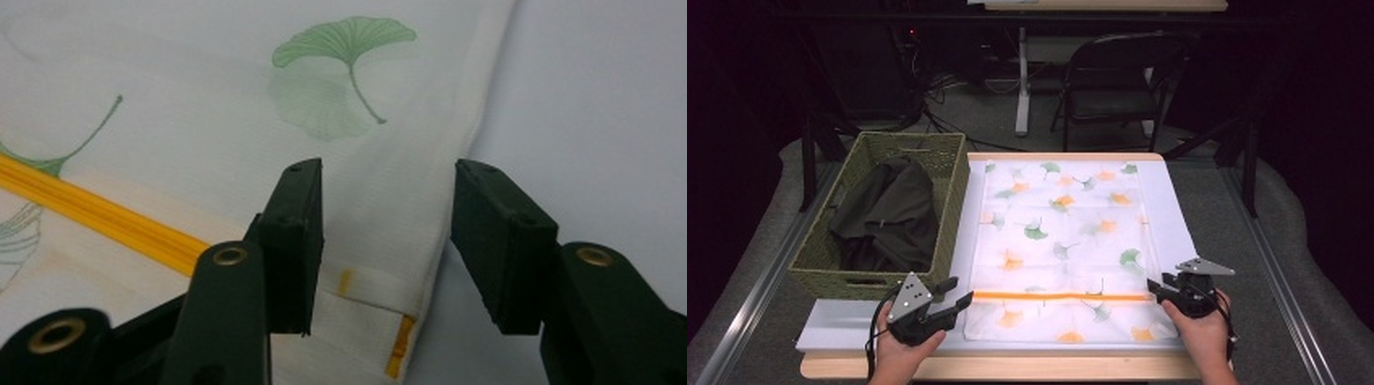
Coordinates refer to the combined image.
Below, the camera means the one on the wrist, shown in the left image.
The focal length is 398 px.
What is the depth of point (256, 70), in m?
0.158
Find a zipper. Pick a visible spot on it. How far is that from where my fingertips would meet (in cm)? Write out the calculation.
Where the fingertips would meet: pixel (386, 196), depth ≈ 11.2 cm
Zipper: pixel (81, 209), depth ≈ 13.1 cm
Forward = object depth - fingertip depth = 13.1 - 11.2 = 1.9 cm
Right of the fingertips ≈ -10.0 cm
Down from the fingertips ≈ 0.6 cm
Distance = √(forward² + right² + down²) = √(1.9² + (-10.0)² + 0.6²) = 10.2 cm
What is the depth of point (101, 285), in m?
0.118
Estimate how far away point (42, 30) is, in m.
0.183
